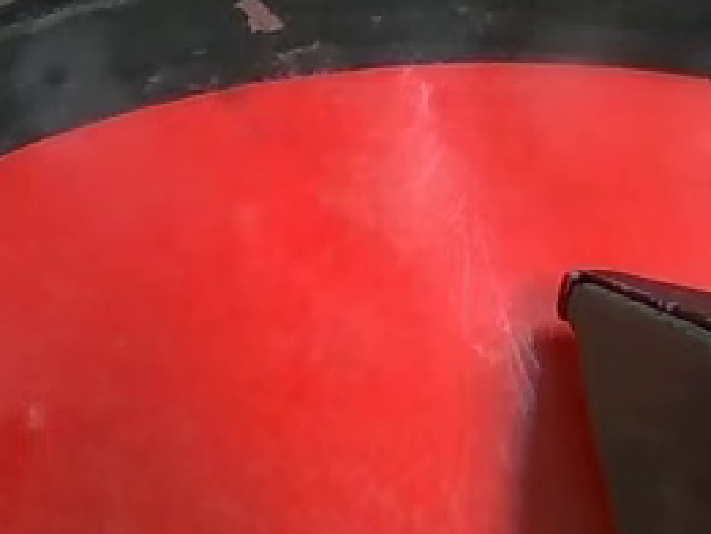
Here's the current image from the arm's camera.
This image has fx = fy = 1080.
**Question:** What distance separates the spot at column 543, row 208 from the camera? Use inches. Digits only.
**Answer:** 5.0

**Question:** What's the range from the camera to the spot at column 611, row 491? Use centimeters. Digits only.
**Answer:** 10.1

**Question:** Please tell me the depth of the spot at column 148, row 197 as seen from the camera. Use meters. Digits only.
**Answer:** 0.125

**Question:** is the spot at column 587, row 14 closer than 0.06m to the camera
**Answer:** No.

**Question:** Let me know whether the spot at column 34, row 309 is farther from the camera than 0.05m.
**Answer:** Yes.

